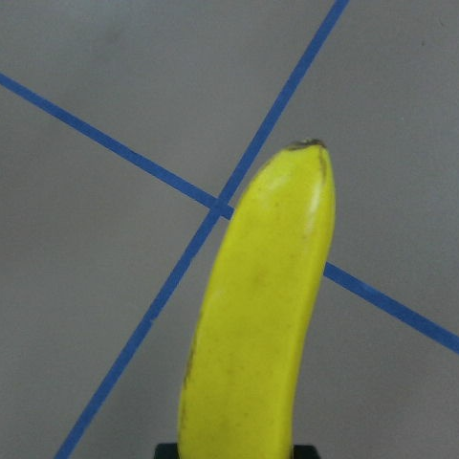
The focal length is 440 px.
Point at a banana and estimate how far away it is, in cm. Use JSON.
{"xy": [247, 349], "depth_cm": 12.2}
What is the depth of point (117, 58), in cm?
41.0
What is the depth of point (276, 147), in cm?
35.0
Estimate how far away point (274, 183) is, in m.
0.14
